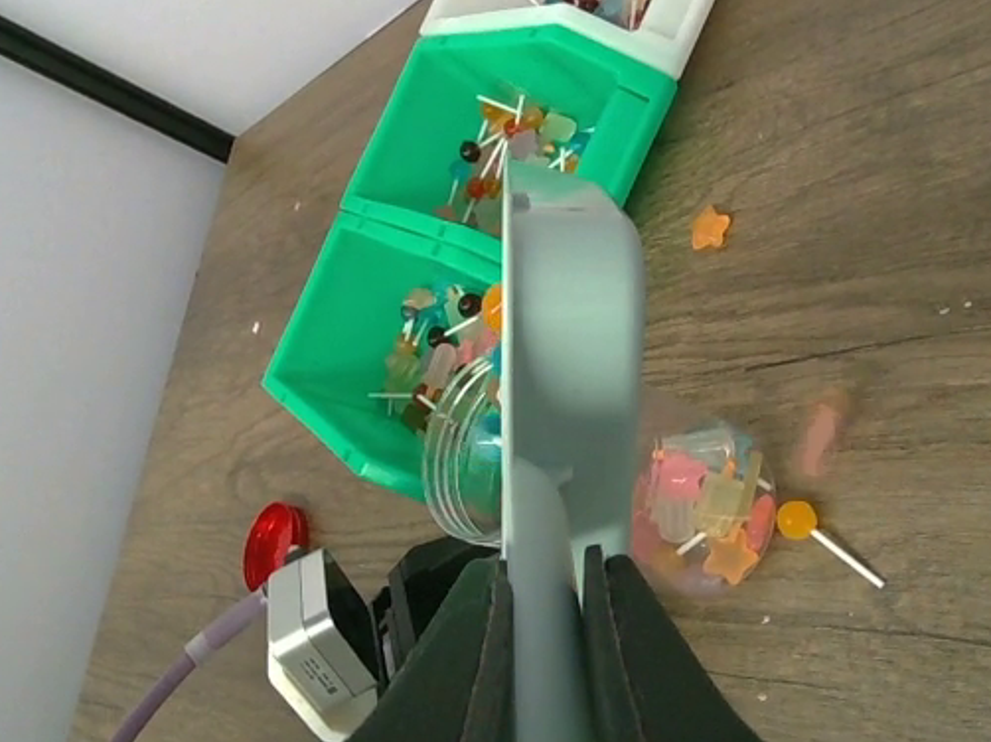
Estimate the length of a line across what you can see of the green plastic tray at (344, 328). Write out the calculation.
Physical size ≈ 12.1 cm
Edge pixels: (338, 455), (414, 234)
Size in pixels = √((414 − 338)² + (455 − 234)²) = 234 px
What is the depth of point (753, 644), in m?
0.292
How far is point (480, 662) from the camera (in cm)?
6.7
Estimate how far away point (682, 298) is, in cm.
37.1
